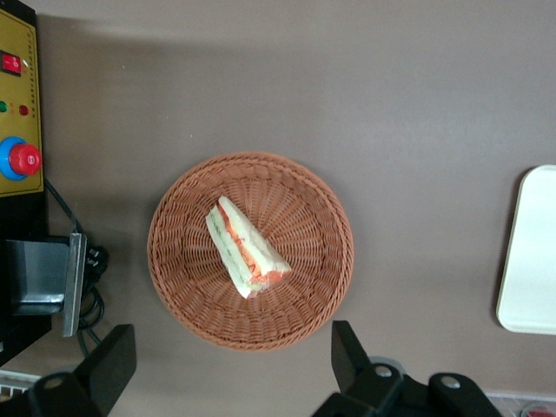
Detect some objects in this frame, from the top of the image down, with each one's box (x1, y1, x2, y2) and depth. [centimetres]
1. yellow control box: [0, 10, 43, 198], 46.1 cm
2. wicker basket: [148, 153, 354, 350], 51.1 cm
3. white plastic tray: [497, 165, 556, 334], 54.0 cm
4. sandwich: [206, 196, 292, 299], 41.7 cm

